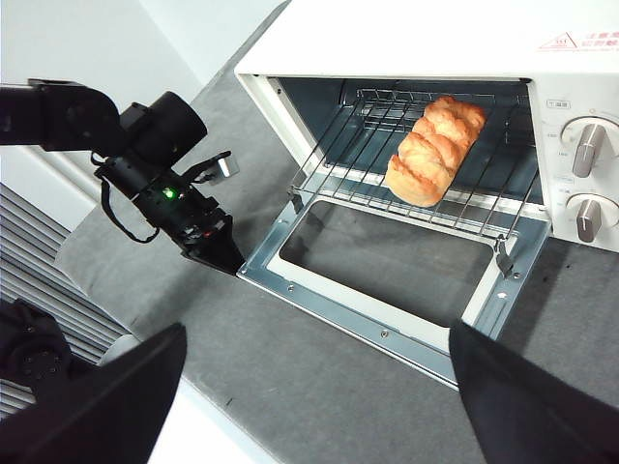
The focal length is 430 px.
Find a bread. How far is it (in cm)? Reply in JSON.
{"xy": [430, 155], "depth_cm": 36.7}
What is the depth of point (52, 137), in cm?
39.1
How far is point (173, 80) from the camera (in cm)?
159.1
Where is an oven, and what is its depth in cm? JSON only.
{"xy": [388, 270], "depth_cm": 47.3}
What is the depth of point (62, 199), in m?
1.486
